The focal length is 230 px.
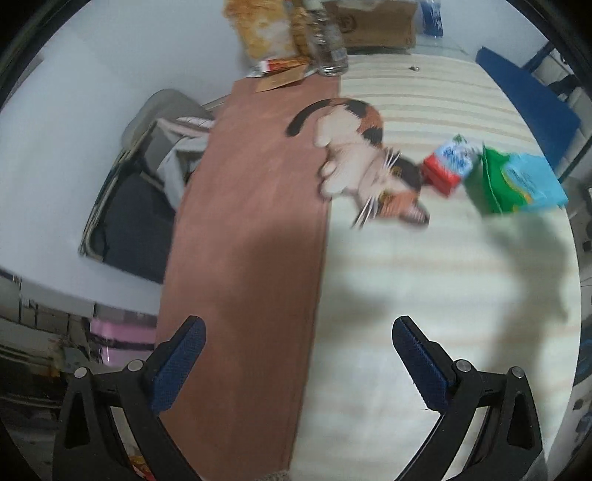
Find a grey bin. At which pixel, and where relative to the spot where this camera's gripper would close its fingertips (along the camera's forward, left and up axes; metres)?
[147, 184], offset (0.648, 0.634, 0.317)

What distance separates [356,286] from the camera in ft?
0.795

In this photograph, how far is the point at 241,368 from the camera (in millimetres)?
246

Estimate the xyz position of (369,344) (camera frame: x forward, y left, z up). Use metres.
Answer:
(0.215, -0.074, -0.096)

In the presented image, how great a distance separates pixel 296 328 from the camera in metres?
0.246

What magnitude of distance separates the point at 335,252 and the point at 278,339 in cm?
12.0

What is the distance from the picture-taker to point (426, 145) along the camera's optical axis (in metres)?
0.279

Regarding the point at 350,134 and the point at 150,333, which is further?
the point at 150,333

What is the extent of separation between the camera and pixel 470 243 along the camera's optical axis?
0.699ft

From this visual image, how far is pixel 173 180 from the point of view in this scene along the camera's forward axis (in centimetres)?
81.3

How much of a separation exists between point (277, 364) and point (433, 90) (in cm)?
56.2

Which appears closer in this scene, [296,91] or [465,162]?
[465,162]

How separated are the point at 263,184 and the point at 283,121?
6.53 inches

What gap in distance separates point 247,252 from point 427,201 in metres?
0.248

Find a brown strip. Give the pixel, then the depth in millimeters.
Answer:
(251, 241), 309 millimeters

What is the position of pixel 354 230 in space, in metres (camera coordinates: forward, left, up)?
(0.268, -0.068, 0.025)

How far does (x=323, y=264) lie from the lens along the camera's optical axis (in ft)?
0.866

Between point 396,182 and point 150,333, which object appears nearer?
point 396,182

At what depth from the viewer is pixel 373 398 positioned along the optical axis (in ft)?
0.627

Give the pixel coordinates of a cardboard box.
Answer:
(374,26)

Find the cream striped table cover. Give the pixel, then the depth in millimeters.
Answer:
(425,259), 227 millimeters
